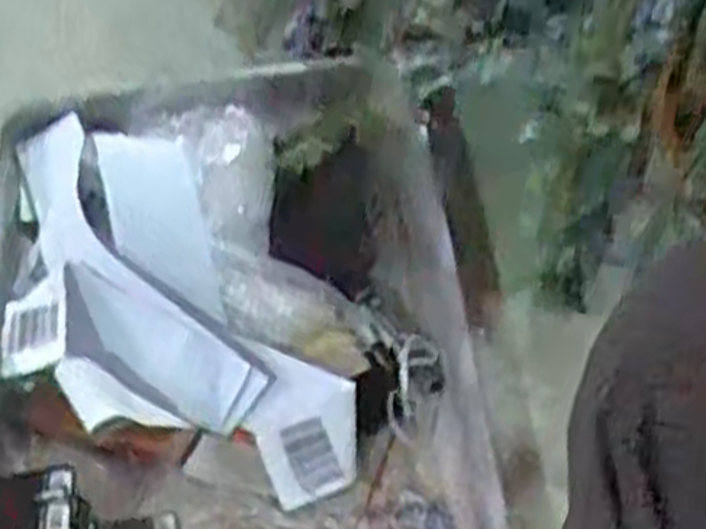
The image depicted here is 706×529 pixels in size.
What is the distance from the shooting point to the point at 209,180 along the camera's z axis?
85.0 centimetres

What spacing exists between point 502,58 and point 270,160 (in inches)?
9.67

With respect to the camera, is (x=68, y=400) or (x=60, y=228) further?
(x=60, y=228)

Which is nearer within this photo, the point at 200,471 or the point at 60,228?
the point at 200,471

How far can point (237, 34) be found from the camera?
40.09 inches

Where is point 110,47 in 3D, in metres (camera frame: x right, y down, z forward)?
(-0.231, -0.207, 1.108)

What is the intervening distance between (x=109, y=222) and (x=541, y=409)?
33.9 centimetres

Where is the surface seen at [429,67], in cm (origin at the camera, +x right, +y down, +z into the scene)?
(7.3, -18.8, 111.3)

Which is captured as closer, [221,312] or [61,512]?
[61,512]

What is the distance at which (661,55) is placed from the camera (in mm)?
664

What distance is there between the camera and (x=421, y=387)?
0.79 metres

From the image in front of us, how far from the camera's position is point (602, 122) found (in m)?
0.70

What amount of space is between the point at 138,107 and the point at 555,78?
1.155 ft

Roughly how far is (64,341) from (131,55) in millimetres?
394

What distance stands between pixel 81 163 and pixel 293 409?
259mm

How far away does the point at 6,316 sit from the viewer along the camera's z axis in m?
0.81

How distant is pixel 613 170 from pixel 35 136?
0.46 m

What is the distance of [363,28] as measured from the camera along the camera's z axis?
39.97 inches

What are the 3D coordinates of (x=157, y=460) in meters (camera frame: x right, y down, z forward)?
(-0.132, 0.131, 0.765)

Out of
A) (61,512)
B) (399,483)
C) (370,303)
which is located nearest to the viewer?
(61,512)

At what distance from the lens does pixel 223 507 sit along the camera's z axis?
2.463 ft

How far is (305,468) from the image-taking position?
2.481 ft

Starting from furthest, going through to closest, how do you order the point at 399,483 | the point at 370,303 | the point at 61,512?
the point at 370,303 > the point at 399,483 > the point at 61,512
